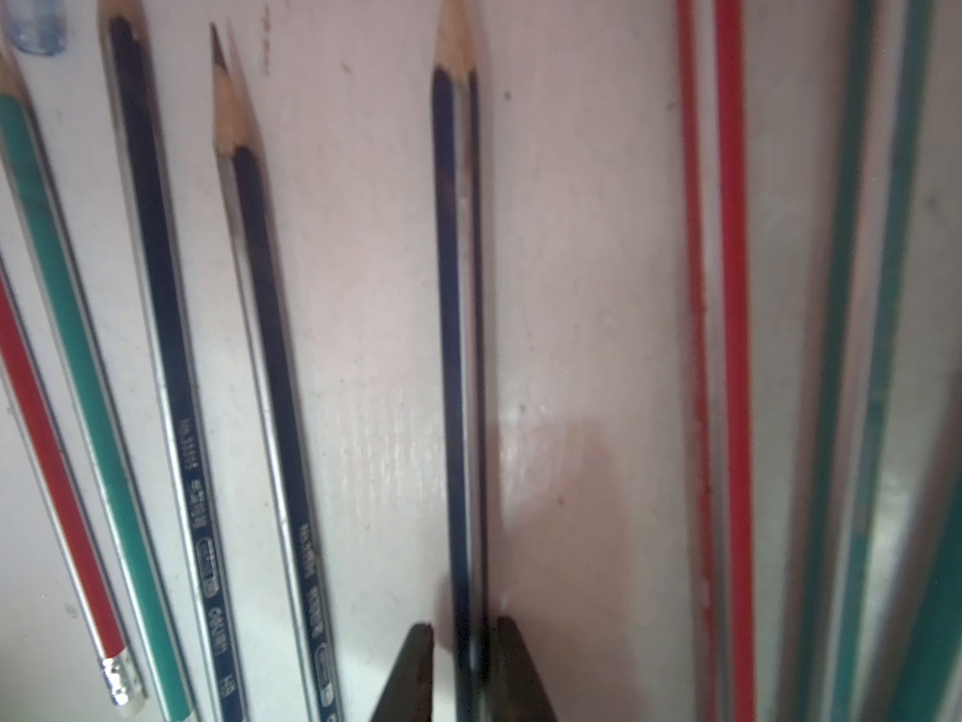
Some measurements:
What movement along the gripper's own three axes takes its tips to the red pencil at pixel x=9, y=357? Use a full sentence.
The three-part move needed to put the fingertips on the red pencil at pixel x=9, y=357 is 12 centimetres to the left, 3 centimetres up and 5 centimetres forward.
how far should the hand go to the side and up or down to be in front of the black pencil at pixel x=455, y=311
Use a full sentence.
The alignment correction needed for the black pencil at pixel x=455, y=311 in the end effector's frame is 0 centimetres to the left and 6 centimetres up.
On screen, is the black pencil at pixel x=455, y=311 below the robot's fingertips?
No.
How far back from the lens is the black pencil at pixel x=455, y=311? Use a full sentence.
The black pencil at pixel x=455, y=311 is at a depth of 8 centimetres.
